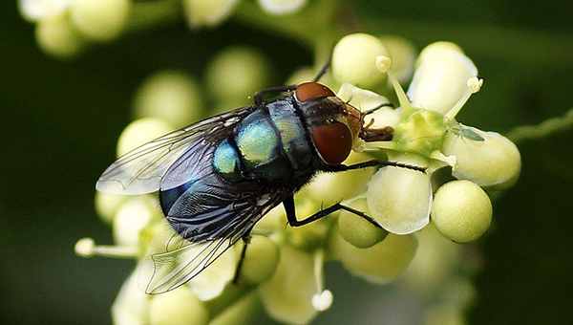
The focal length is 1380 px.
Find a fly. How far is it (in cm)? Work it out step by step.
Pixel: (240, 174)
Endpoints: (142, 263), (383, 105)
Size in the image = √((383 − 142)² + (263 − 105)²) = 288 px
True size ≈ 1.1 cm
Distance from the camera = focal length × true size ÷ size in the image = 1380 × 1.1 ÷ 288 = 5.3 cm
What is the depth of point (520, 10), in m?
0.06
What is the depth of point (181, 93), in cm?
6.7
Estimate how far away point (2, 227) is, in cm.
6.5
